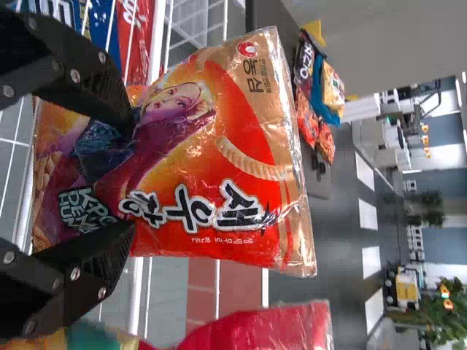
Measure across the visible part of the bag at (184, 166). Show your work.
True size ~ 16.7 cm
Endpoints: (36, 187), (300, 150)
Size in pixels = sqrt((300 - 36)**2 + (187 - 150)**2) = 267 px
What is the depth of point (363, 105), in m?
2.12
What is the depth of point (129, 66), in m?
0.32
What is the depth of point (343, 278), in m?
3.99
